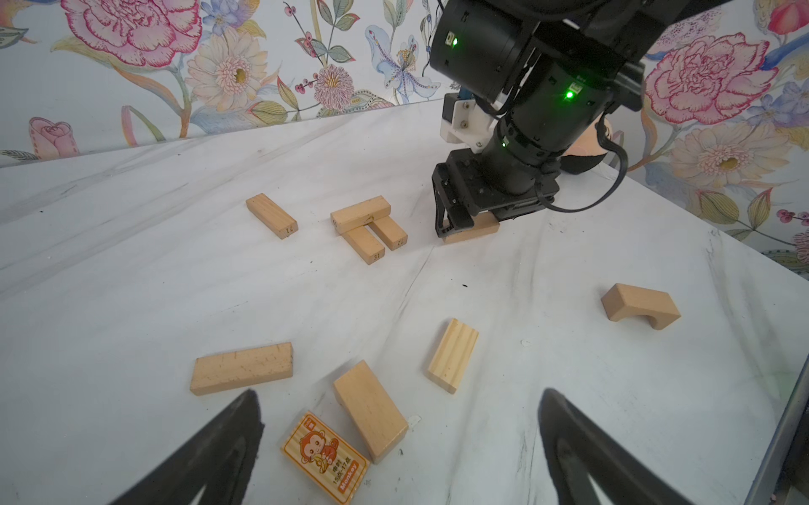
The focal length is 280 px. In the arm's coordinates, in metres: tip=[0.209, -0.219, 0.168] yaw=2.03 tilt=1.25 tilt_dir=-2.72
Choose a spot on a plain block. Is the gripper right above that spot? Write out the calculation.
Plain block: at (240, 369)
Spot straight below the gripper: (374, 485)
Error right in the image: about -0.115 m
Error up in the image: about 0.070 m
Image right, in the arm's axes = (cos(yaw), sin(yaw)) = (cos(2.03), sin(2.03)) = (-0.443, 0.896)
Image up, in the arm's axes = (-sin(yaw), cos(yaw)) = (-0.896, -0.443)
Move = error right * image right + error up * image up = -0.115 * (-0.443, 0.896) + 0.070 * (-0.896, -0.443) = (-0.012, -0.134) m
Goal = tip + move = (0.209, -0.219) + (-0.012, -0.134) = (0.197, -0.353) m
Distance to move = sqrt((-0.012)^2 + (-0.134)^2) = 0.135 m
Lined up (within 0.02 m)? 0.135 >= 0.02, so no
